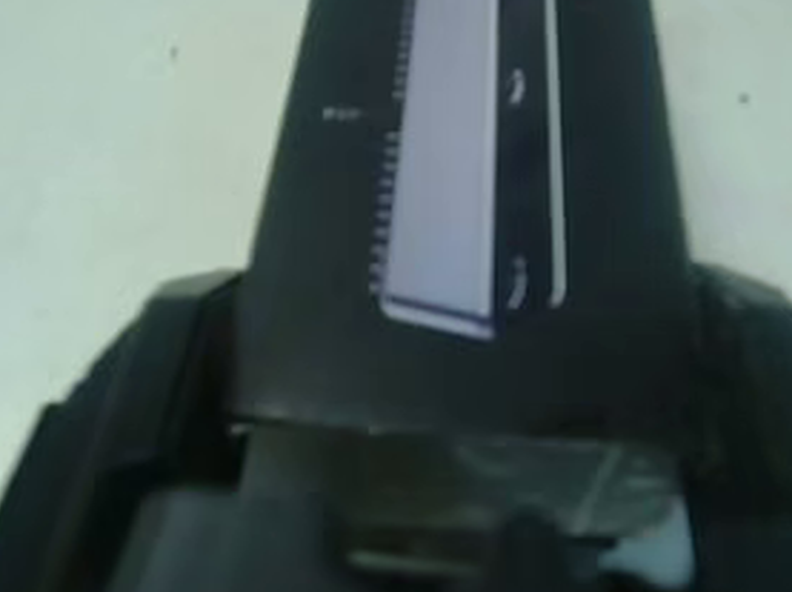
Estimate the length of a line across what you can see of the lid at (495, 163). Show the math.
Real size ≈ 5.5 cm
Opposite edges: (277, 151), (673, 174)
Size in pixels = √((673 − 277)² + (174 − 151)²) = 397 px
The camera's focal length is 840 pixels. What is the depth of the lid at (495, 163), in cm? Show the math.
Depth = focal length × real size ÷ size in pixels = 840 × 5.5 ÷ 397 = 11.6 cm
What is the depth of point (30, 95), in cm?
17.2
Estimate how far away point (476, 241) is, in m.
0.108
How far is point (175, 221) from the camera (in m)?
0.161
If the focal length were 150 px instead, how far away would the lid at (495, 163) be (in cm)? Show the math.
Depth = focal length × real size ÷ size in pixels = 150 × 5.5 ÷ 397 = 2.1 cm
